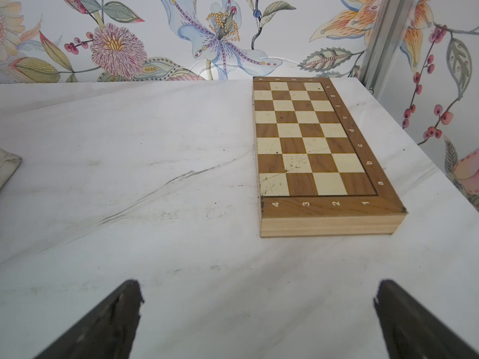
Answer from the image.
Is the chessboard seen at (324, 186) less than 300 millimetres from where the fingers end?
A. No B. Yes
B
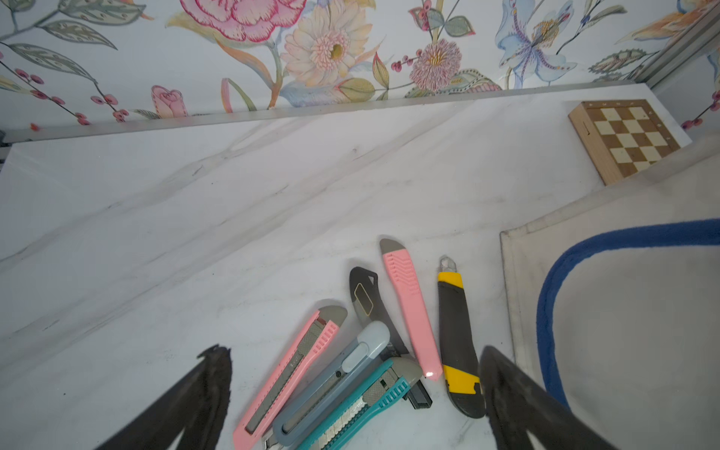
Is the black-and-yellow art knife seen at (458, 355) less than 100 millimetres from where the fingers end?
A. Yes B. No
B
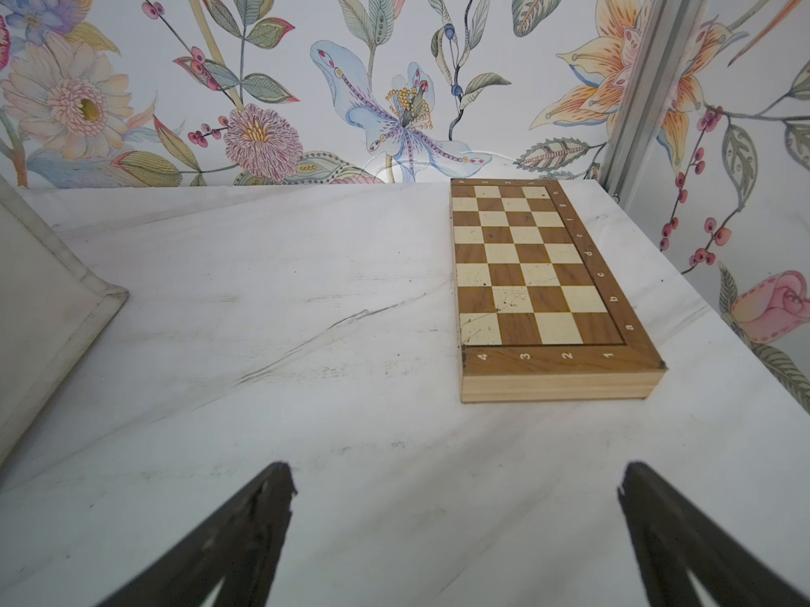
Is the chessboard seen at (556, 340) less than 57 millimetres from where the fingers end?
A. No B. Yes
A
